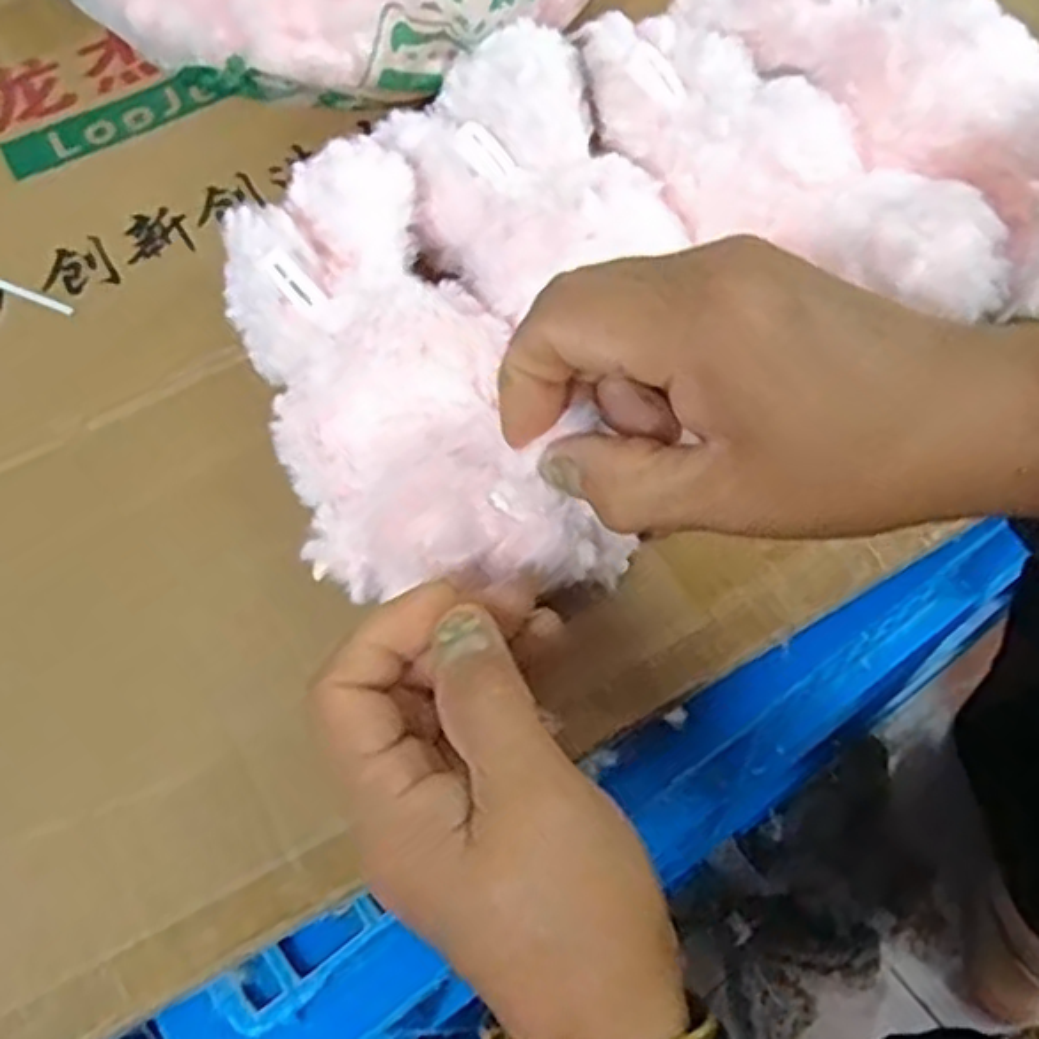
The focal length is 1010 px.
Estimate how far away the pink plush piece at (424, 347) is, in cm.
37.7
